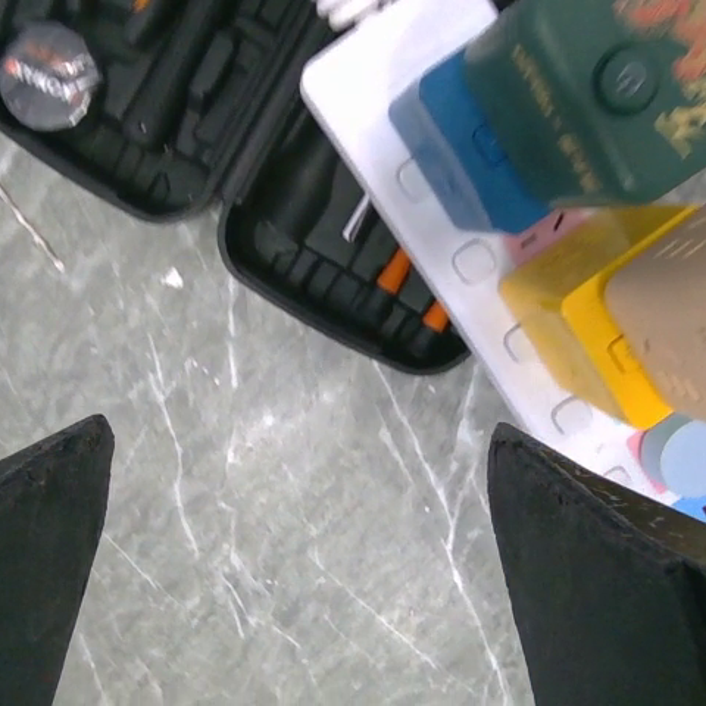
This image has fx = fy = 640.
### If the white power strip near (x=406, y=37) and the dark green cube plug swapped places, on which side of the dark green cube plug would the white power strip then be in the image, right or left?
right

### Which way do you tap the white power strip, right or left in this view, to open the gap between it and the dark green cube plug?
left

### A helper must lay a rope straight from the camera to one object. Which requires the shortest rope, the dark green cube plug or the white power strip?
the dark green cube plug

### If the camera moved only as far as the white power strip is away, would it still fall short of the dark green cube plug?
no

